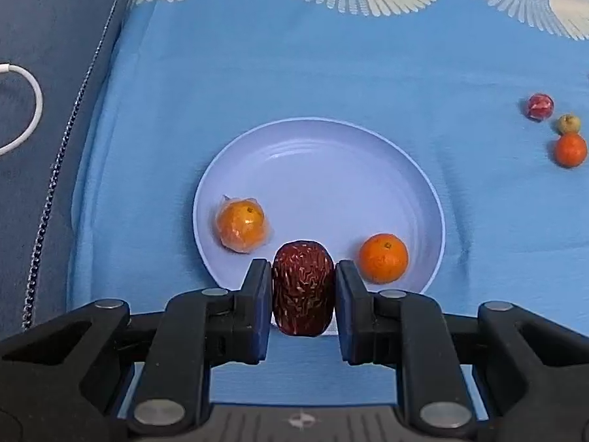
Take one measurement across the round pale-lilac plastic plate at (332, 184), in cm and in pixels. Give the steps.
Physical span ≈ 20.5 cm
Edge pixels: (193, 202), (440, 206)
Span in pixels = sqrt((440 - 193)^2 + (206 - 202)^2) = 247 px
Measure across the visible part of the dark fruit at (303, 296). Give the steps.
Physical span ≈ 2.9 cm
Edge pixels: (303, 240), (303, 335)
Span in pixels = 335 - 240 = 95 px
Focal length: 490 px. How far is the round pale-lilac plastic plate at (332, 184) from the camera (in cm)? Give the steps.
Depth = focal length * physical span / span in pixels = 490 * 20.5 / 247 = 40.7 cm
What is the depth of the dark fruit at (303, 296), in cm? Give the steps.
Depth = focal length * physical span / span in pixels = 490 * 2.9 / 95 = 15.0 cm
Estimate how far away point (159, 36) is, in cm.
53.2
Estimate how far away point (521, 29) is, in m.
0.623
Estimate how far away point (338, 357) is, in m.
0.329
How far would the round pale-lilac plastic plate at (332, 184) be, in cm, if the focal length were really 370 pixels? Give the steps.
Depth = focal length * physical span / span in pixels = 370 * 20.5 / 247 = 30.7 cm
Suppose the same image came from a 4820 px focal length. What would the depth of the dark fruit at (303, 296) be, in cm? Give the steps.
Depth = focal length * physical span / span in pixels = 4820 * 2.9 / 95 = 147.1 cm
